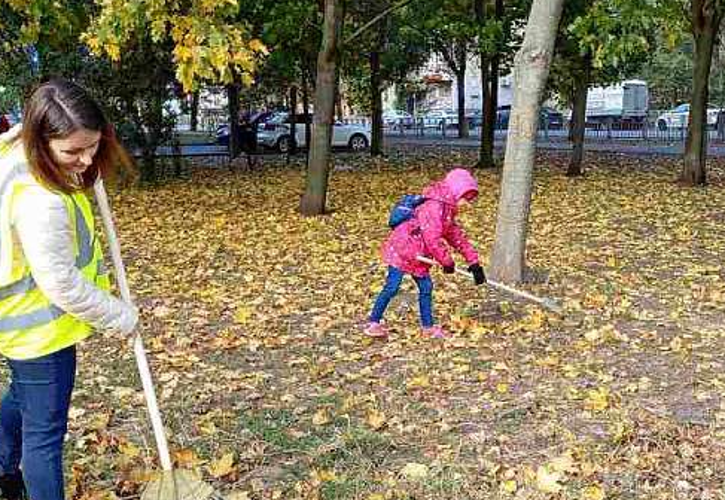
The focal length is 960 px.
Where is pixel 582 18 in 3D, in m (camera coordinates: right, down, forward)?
(2.30, -2.41, 10.07)

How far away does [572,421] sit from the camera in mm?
5314

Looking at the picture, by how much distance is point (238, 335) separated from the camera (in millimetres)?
7651

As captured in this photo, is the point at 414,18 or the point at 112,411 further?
the point at 414,18

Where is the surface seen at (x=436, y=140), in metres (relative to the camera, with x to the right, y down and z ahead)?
(3.12, -4.50, 40.28)

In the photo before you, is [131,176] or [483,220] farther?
[483,220]

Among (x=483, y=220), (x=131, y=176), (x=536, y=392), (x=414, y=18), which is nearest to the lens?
(x=131, y=176)

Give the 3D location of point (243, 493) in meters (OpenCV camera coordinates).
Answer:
(-0.55, 1.14, 4.53)

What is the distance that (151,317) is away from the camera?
27.9 ft

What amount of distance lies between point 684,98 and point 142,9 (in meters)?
43.0

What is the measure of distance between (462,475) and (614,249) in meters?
6.85

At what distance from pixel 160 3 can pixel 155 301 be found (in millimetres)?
2740

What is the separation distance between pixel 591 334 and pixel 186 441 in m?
3.18

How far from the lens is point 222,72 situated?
30.0 feet

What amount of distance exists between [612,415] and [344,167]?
20.5m

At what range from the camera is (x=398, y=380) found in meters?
6.24

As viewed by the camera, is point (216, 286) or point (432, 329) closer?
point (432, 329)

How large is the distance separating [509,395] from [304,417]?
1257mm

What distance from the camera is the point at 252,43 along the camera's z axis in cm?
954

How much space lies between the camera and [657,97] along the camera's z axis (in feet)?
163

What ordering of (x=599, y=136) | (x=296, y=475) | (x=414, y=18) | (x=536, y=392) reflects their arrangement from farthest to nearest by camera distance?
(x=599, y=136) > (x=414, y=18) > (x=536, y=392) > (x=296, y=475)

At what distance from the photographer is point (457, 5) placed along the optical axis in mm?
19845

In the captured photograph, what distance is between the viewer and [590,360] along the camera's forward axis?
646cm
